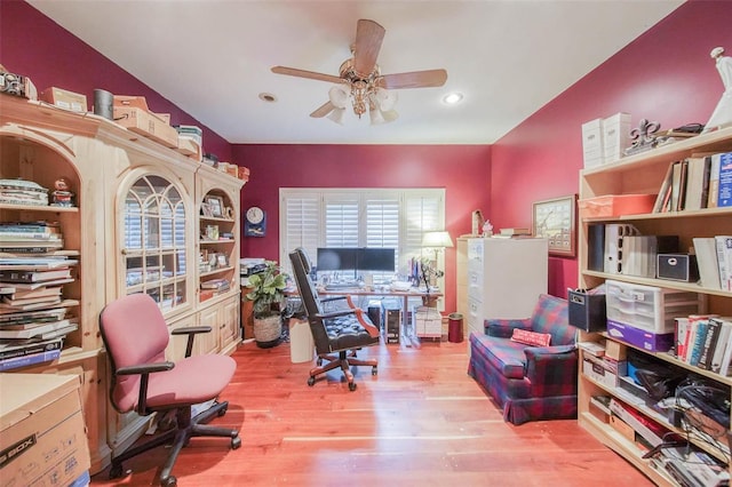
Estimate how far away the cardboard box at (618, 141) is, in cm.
168.8
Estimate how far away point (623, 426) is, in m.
1.68
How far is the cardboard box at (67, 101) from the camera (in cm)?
144.4
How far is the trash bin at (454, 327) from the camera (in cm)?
338.1
